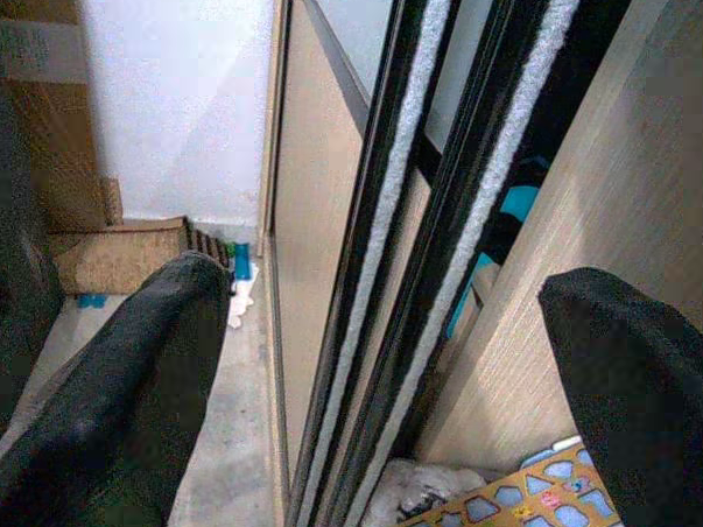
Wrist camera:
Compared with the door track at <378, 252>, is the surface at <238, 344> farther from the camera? Yes
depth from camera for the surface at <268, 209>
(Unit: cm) About 118.5 centimetres
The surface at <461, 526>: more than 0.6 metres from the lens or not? No
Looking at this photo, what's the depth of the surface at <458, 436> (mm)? About 536 millimetres
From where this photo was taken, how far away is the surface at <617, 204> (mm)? About 368 millimetres
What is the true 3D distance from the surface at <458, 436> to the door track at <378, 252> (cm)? About 30.2 centimetres
